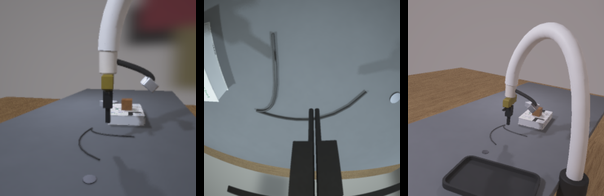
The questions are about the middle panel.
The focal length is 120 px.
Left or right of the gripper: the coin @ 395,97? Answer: From what I can see, right.
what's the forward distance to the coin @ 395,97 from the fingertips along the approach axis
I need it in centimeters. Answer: The coin @ 395,97 is 5.4 cm ahead.
